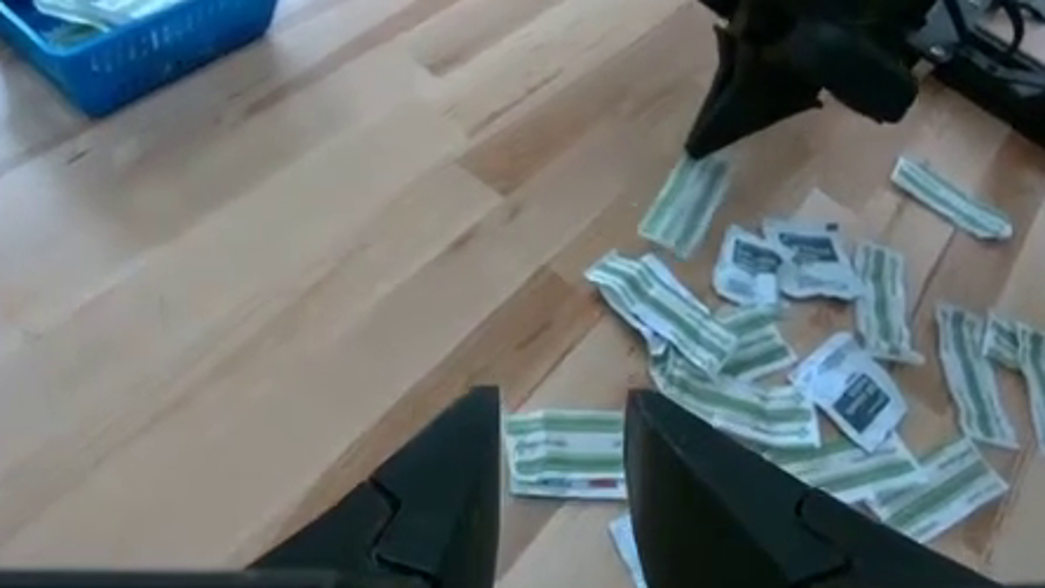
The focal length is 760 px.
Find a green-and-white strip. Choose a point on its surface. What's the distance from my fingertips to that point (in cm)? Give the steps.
Where the fingertips would meet: pixel (562, 430), depth: about 11.0 cm
Green-and-white strip: pixel (921, 183), depth: about 53.4 cm
Forward = object depth - fingertip depth = 53.4 - 11.0 = 42.4 cm
Right of the fingertips: about 29.5 cm
Down from the fingertips: about -9.9 cm
Distance = sqrt(forward^2 + right^2 + down^2) = sqrt(42.4^2 + 29.5^2 + (-9.9)^2) = 52.6 cm
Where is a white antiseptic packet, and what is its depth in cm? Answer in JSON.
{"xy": [818, 275], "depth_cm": 46.0}
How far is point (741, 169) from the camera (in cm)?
49.9
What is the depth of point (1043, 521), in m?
0.402
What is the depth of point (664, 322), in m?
0.407
